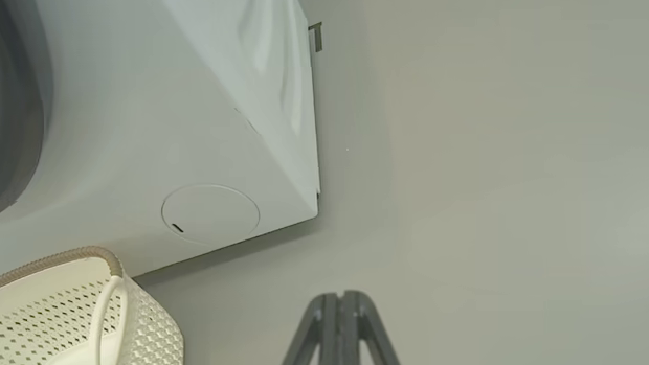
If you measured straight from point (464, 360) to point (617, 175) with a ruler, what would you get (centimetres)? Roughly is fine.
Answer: 24 cm or so.
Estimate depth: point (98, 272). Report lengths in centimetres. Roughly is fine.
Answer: It's about 57 cm away.
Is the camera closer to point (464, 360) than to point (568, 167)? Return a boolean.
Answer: true
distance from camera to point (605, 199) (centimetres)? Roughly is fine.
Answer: I'd estimate 50 cm.
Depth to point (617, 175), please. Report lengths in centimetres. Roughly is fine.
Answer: About 51 cm from the camera.
